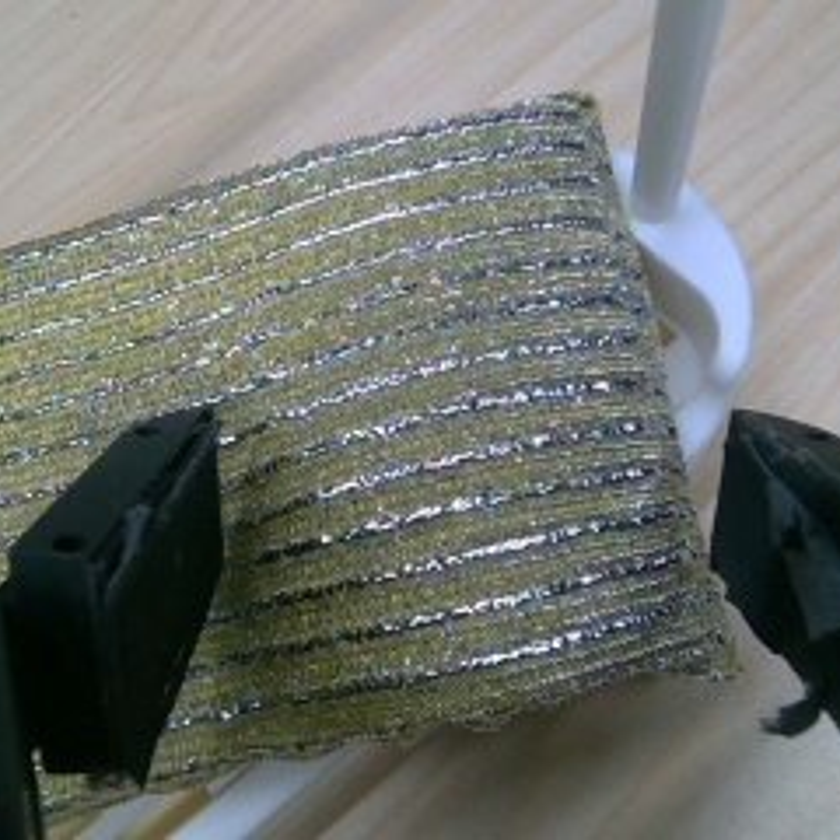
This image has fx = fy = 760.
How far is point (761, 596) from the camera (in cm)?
8.6
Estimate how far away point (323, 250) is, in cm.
11.5
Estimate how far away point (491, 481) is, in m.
0.101
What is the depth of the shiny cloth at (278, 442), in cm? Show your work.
Real size ≈ 8.6 cm
Edges: (220, 180), (345, 740)
Size in pixels = √((345 − 220)² + (740 − 180)²) = 574 px
Depth = focal length × real size / size in pixels = 760 × 8.6 / 574 = 11.4 cm
